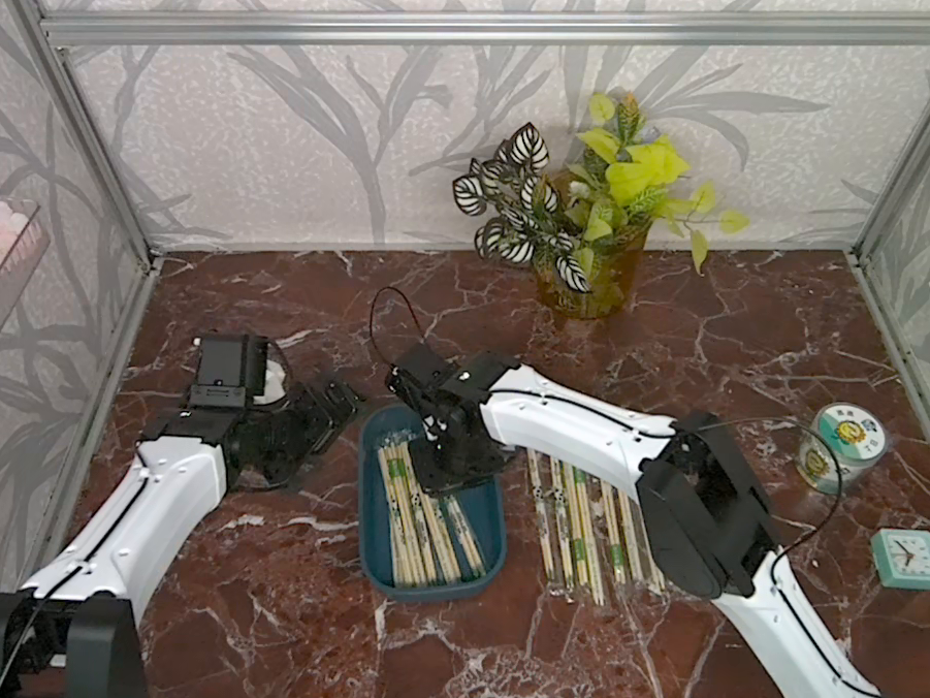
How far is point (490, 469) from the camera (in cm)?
87.6
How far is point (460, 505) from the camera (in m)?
0.935
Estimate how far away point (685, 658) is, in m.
0.834
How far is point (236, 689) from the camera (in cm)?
81.8
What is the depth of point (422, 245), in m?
1.253
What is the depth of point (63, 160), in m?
1.053
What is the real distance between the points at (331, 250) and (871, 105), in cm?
83.2
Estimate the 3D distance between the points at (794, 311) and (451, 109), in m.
0.597
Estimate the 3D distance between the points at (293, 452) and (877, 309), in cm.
94.5
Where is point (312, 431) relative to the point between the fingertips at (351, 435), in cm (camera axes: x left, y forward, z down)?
2.5, -9.6, -1.9
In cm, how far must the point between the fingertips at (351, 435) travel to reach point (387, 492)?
11.2
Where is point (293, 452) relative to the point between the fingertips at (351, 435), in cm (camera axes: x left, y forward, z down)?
4.1, -11.1, 0.0
